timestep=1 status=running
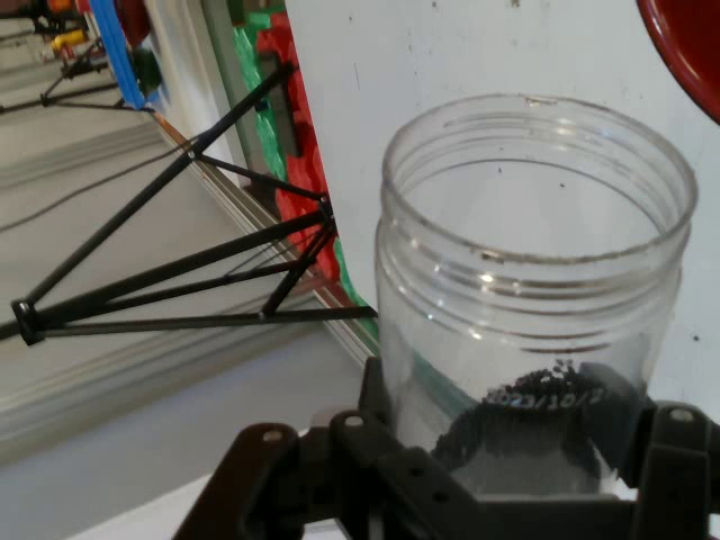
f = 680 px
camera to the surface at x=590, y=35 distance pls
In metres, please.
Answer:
0.34 metres
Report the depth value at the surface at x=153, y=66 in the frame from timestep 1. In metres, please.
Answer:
1.83 metres
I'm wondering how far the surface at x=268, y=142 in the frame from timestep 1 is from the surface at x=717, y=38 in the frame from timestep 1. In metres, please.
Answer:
1.07 metres
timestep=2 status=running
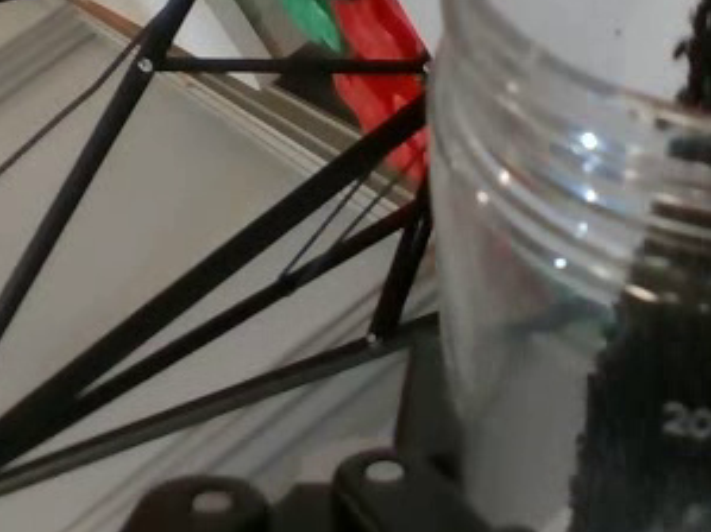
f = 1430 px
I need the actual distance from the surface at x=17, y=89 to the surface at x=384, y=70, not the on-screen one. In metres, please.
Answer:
2.15 metres
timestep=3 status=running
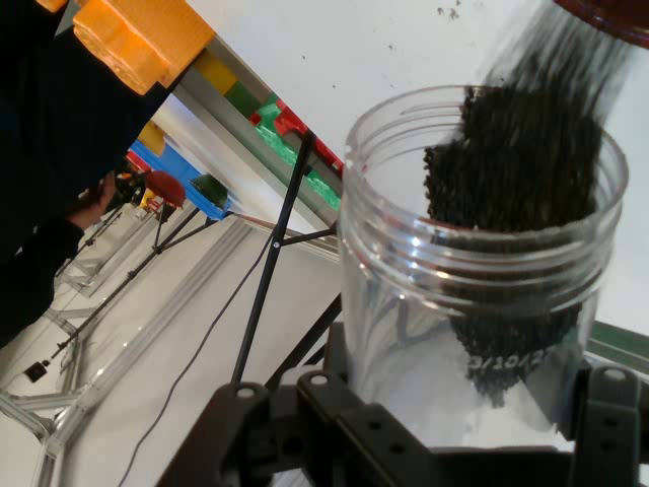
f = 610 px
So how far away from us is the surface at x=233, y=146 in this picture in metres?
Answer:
1.30 metres
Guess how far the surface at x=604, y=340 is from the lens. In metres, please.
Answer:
0.78 metres
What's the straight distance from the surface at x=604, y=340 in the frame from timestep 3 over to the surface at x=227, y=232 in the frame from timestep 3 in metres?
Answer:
2.55 metres
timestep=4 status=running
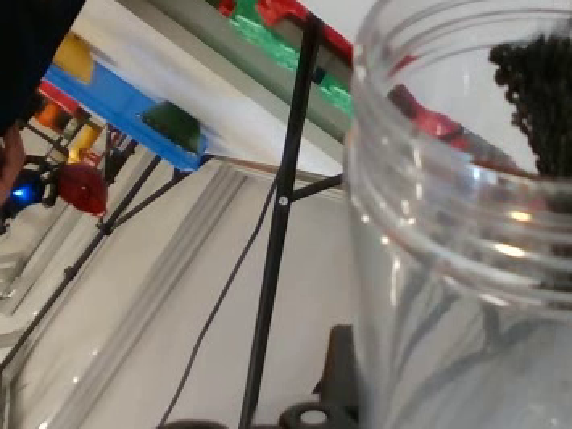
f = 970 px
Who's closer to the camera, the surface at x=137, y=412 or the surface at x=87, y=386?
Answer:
the surface at x=137, y=412
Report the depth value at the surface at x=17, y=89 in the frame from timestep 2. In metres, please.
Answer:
3.02 metres
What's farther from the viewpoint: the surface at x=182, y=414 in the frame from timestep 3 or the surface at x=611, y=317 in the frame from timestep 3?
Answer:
the surface at x=182, y=414 in the frame from timestep 3
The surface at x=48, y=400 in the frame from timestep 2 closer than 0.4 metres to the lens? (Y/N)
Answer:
N
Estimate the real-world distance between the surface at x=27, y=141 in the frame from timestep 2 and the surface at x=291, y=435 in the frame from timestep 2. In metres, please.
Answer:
1.62 metres
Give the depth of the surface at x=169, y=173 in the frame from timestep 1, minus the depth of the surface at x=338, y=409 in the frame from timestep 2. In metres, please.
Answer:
-0.27 metres
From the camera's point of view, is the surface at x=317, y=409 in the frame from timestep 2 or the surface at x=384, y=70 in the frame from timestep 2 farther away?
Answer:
the surface at x=317, y=409 in the frame from timestep 2
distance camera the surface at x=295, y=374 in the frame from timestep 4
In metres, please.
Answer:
1.84 metres
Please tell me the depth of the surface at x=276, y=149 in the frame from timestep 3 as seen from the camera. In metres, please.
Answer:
1.25 metres
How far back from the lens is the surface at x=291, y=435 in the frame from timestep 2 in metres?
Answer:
1.19 metres
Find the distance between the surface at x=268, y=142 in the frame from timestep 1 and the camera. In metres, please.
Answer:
1.24 metres
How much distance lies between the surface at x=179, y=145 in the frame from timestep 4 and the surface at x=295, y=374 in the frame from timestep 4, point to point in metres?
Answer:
0.55 metres
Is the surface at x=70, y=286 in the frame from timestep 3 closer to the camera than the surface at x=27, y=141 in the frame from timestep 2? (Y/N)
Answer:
N
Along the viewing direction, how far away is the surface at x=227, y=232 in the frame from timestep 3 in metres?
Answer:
3.17 metres
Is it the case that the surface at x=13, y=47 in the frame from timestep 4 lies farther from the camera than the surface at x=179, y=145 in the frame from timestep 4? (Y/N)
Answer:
N
